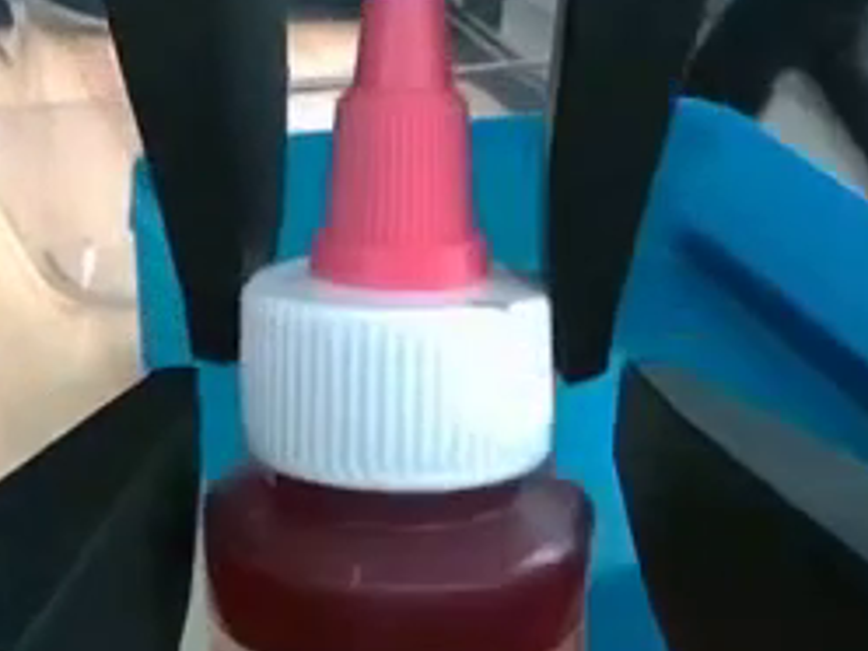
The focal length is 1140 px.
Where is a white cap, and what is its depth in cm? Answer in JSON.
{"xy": [397, 383], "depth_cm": 8.7}
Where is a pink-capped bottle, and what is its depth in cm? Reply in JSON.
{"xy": [397, 526], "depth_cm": 8.9}
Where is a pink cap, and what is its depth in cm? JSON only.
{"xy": [397, 239], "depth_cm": 9.3}
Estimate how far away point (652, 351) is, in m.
0.417
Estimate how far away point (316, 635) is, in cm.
8.7
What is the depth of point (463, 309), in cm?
8.9
